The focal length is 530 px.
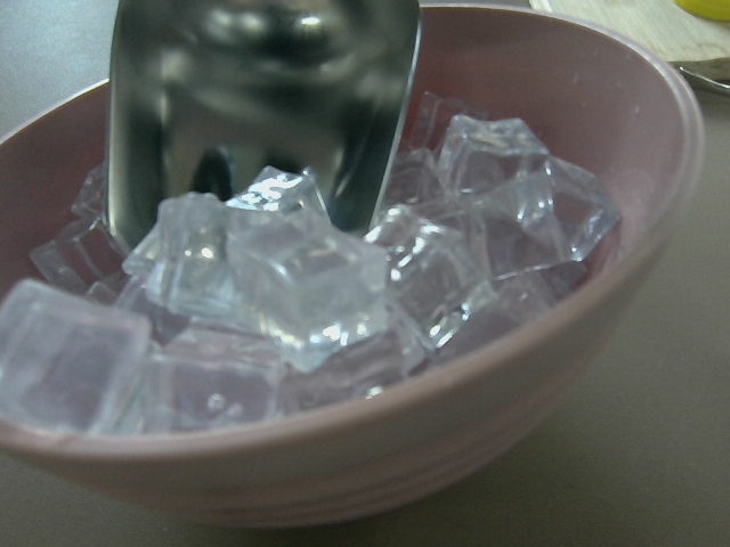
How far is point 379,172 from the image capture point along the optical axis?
18.2 cm

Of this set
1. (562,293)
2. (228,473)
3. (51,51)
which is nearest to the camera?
(228,473)

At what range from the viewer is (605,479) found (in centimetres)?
19.3

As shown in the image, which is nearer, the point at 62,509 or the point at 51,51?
the point at 62,509

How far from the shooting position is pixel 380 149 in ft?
0.60

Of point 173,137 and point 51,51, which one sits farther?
point 51,51

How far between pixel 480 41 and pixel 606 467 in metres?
0.17

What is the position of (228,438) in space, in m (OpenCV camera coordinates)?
(-0.023, 0.027, 0.089)

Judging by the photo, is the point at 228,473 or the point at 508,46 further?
the point at 508,46

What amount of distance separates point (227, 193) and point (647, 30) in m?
0.31

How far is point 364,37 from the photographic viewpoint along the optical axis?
18.0 cm

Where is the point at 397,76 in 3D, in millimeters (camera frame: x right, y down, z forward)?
(11, -69, 182)

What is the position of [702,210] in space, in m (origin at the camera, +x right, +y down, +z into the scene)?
(0.173, -0.034, 0.272)

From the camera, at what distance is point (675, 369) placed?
219mm

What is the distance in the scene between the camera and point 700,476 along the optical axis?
0.634 feet

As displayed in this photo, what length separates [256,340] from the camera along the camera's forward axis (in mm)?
138

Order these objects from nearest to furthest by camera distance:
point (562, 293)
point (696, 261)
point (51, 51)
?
1. point (562, 293)
2. point (696, 261)
3. point (51, 51)

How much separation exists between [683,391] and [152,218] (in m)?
0.21

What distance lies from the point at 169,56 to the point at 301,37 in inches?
1.78

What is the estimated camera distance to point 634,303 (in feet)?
0.78

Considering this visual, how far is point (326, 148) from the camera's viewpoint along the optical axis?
0.602ft

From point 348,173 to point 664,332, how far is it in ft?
0.51

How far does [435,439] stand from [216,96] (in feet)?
0.44
